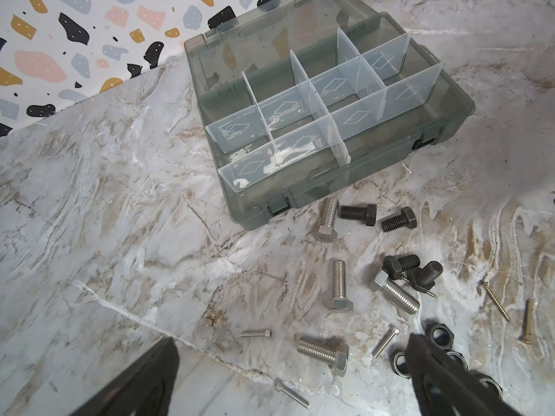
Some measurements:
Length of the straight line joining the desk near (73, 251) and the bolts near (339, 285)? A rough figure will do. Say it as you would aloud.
three hundred seventy-six millimetres
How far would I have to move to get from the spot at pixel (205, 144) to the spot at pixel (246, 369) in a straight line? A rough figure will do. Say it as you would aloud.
two hundred ninety-six millimetres
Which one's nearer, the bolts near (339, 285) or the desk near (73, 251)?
the bolts
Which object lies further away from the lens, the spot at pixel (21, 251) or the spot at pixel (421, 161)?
the spot at pixel (21, 251)
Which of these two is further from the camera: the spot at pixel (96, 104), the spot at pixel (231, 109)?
the spot at pixel (96, 104)
